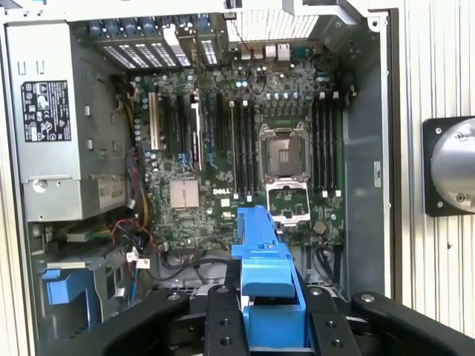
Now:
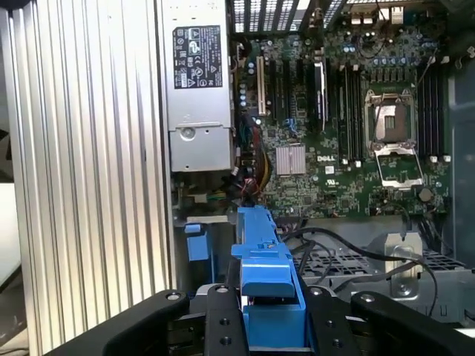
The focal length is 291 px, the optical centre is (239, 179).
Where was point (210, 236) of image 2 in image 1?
[79, 278]
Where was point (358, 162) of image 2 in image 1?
[248, 197]
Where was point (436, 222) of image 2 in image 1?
[335, 252]
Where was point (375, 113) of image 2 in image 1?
[268, 147]
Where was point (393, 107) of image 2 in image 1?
[287, 141]
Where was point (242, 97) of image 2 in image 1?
[136, 132]
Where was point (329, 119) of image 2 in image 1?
[224, 152]
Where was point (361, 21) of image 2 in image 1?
[251, 56]
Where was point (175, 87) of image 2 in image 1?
[26, 140]
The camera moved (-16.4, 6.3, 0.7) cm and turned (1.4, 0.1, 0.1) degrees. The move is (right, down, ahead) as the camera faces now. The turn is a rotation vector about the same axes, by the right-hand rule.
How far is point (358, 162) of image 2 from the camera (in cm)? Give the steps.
In image 1: (248, 197)
Lens distortion: small
Without the rotation = (248, 197) rotated by (-1.4, -0.1, -0.1) degrees = (248, 204)
Disparity in x = 248 - 358 = -110 px
Pixels from centre = 248 - 239 = 9 px
Depth = (focal length * move right - pixels from centre * move ahead) / disparity = (291 * (-16.4) - 9 * 0.7) / (-110) = (-4772.4 - 6.3) / (-110) = -4778.7 / (-110) = 43.4 cm
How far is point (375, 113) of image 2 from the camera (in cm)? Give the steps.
In image 1: (268, 147)
Lens distortion: small
Without the rotation = (268, 147) rotated by (-1.4, -0.1, -0.1) degrees = (267, 154)
Disparity in x = 267 - 375 = -108 px
Pixels from centre = 267 - 239 = 28 px
Depth = (focal length * move right - pixels from centre * move ahead) / disparity = (291 * (-16.4) - 28 * 0.7) / (-108) = (-4772.4 - 19.6) / (-108) = -4792 / (-108) = 44.4 cm
